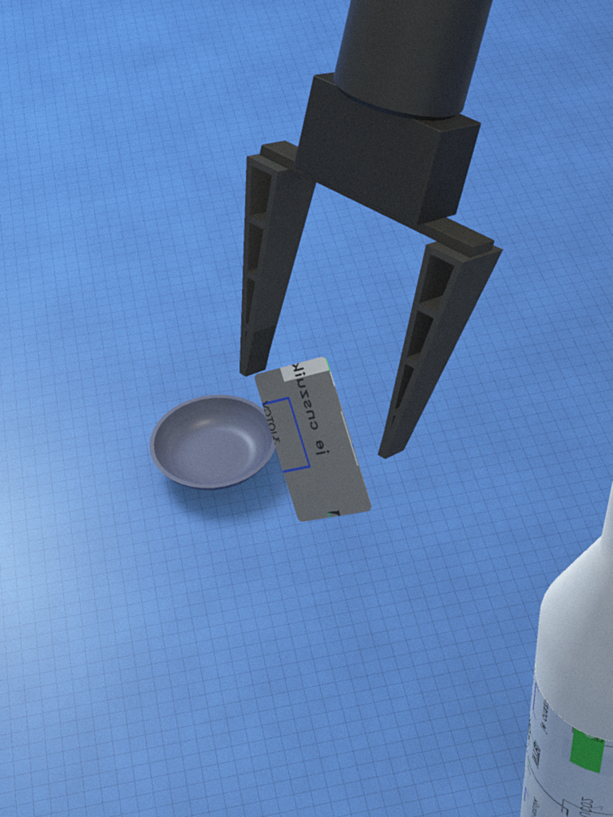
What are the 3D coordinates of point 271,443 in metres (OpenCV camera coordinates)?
(-0.023, 0.023, 0.963)

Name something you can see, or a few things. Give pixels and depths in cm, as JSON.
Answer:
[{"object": "card", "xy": [313, 440], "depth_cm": 79.4}]

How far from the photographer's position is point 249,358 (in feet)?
2.62

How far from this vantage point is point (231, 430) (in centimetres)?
99.3

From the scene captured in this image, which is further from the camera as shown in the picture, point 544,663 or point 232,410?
point 232,410

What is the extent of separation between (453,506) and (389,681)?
14.0 centimetres

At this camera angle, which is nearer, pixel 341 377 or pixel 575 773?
pixel 575 773

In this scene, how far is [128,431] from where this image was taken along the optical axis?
1.00m

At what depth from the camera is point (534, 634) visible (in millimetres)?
867

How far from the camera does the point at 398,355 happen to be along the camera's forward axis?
104.1 centimetres

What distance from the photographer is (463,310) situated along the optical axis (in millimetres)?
717

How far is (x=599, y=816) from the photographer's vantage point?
69.2cm

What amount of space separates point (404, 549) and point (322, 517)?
0.13 meters

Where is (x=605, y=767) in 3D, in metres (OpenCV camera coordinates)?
(0.135, 0.162, 0.661)

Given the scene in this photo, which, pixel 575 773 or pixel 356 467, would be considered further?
pixel 356 467

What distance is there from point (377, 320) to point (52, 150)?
1.159ft

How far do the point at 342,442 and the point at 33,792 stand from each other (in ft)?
0.85

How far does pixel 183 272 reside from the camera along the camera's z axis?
111.9cm
